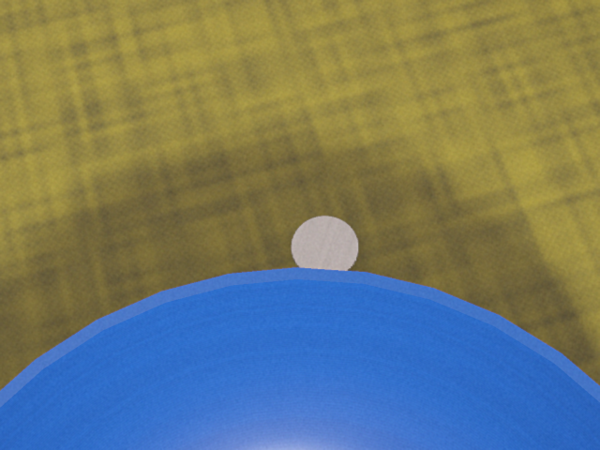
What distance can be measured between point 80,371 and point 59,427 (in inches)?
0.65

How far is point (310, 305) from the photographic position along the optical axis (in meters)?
0.24

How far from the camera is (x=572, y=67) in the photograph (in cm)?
32.7

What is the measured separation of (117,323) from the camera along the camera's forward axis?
0.741 feet

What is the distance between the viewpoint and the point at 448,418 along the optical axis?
0.25 m

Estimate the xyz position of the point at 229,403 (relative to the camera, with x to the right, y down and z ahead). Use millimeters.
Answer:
(-19, 47, 256)

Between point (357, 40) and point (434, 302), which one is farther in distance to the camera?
point (357, 40)

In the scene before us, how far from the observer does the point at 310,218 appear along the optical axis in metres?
0.30

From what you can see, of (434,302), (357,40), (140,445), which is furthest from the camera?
(357,40)

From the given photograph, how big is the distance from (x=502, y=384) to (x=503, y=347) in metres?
0.01

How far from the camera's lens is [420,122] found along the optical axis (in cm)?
31.8

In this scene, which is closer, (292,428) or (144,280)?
(292,428)

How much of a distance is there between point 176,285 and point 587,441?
0.13 meters

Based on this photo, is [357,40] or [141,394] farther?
[357,40]

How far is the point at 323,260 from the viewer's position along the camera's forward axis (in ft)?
0.97

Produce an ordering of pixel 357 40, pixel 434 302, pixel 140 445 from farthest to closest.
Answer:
pixel 357 40 → pixel 140 445 → pixel 434 302

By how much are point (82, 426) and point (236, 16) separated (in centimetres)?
15.8

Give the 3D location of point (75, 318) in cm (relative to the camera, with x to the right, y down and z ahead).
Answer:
(-6.7, 2.8, 29.2)

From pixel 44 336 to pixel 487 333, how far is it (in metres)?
0.14

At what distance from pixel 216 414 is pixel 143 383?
0.075 ft

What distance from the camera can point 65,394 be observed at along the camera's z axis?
0.23 metres

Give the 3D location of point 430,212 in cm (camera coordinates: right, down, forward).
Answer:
(4.1, -0.4, 30.5)

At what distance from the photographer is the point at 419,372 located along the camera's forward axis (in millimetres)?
248
